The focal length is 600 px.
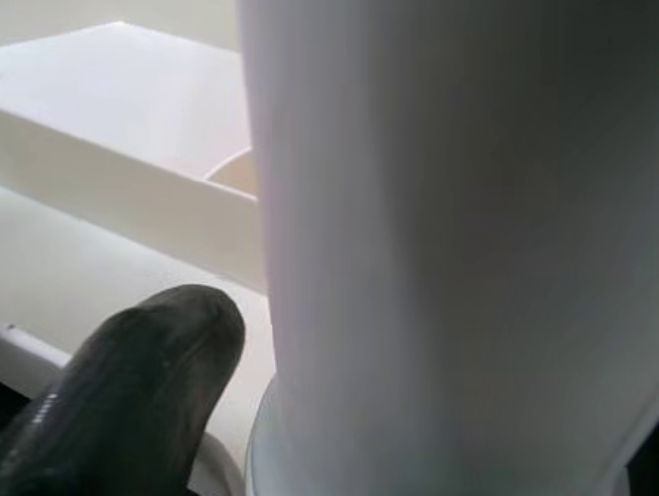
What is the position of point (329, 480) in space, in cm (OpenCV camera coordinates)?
(0.0, 2.6, 6.8)

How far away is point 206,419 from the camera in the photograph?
0.07 meters

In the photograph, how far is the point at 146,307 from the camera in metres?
0.07

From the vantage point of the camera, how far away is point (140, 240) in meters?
0.16

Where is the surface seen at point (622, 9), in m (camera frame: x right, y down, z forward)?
(0.019, -0.016, 0.038)

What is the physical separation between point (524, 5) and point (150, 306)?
5.5cm

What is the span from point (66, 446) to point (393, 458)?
0.102 ft

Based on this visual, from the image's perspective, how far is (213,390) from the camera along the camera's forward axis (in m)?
0.07

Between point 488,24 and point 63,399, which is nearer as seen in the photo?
point 488,24

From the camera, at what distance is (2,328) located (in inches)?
3.92

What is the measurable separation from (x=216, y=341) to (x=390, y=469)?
2.6cm

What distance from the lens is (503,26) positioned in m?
0.04

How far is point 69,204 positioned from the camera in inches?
6.78

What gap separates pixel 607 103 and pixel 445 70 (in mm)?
12

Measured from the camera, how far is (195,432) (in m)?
0.07

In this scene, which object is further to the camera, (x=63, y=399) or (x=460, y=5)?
(x=63, y=399)

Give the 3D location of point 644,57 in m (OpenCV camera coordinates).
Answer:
(0.022, -0.013, 0.040)

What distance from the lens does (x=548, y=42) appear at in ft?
0.13
